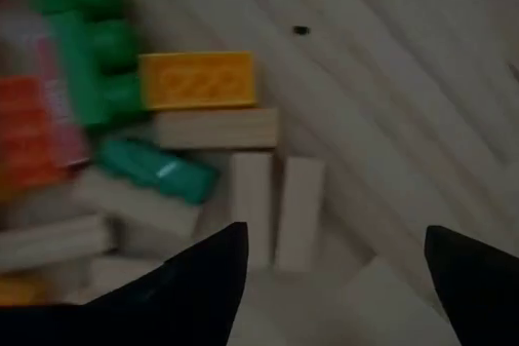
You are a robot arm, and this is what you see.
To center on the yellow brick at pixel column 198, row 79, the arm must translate left.
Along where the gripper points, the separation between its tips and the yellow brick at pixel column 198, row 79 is 10.5cm.
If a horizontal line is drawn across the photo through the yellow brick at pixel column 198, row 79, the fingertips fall below it.
